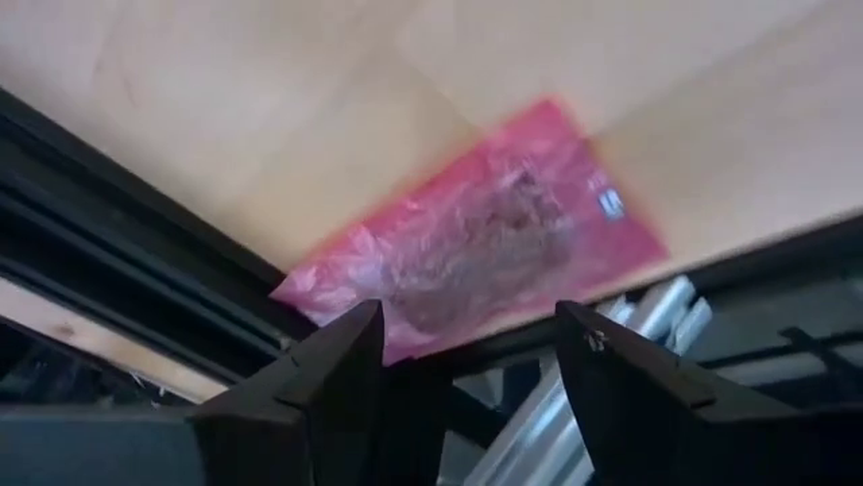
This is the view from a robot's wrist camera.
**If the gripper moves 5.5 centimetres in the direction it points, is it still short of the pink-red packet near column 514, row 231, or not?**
No

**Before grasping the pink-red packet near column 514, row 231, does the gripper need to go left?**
No

